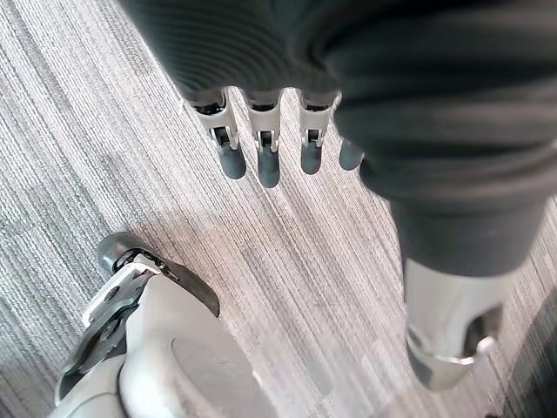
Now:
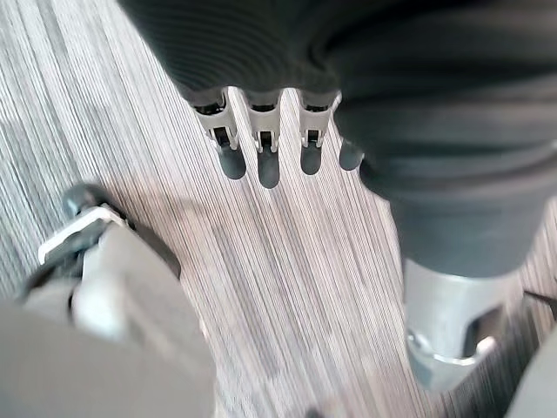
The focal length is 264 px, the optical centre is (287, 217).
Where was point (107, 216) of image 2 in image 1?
[142, 266]
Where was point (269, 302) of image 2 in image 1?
[310, 318]
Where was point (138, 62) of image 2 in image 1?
[142, 103]
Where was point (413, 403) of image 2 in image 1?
[474, 395]
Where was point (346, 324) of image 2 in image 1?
[392, 326]
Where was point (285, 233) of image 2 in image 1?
[313, 244]
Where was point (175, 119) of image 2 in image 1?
[186, 151]
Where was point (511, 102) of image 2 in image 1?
on the gripper
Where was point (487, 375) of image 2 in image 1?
[545, 352]
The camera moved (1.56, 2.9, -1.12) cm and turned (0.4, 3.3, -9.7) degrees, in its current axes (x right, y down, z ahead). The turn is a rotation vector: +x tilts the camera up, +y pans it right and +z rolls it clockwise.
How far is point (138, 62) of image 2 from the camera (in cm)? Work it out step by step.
Same point in image 1: (142, 103)
Lens distortion: small
Without the rotation = (142, 103) rotated by (-0.4, -3.3, 9.7) degrees = (144, 77)
Disparity in y = 77 - 62 = 15 px
Pixels from centre = 77 - 217 = -140 px
Depth = (focal length * move down - pixels from centre * move ahead) / disparity = (264 * 2.9 - (-140) * (-1.12)) / 15 = (765.6 - 156.8) / 15 = 608.8 / 15 = 40.6 cm
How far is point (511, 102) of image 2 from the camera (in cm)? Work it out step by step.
Same point in image 1: it moves with the camera, so can't triangulate
Depth by eye ≈ 4.2 cm
